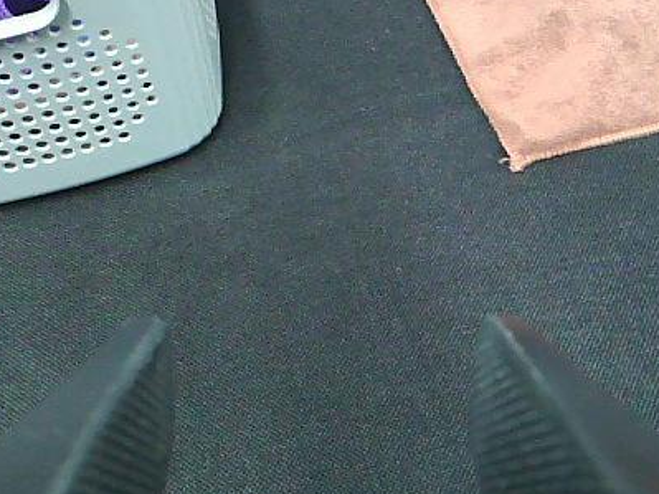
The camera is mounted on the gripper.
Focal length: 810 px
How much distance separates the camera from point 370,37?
521 millimeters.

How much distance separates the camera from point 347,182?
456 millimeters.

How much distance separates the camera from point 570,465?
87 millimeters.

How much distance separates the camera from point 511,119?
472 millimeters.

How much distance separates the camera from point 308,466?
369 millimeters.

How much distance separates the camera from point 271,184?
459 millimeters.

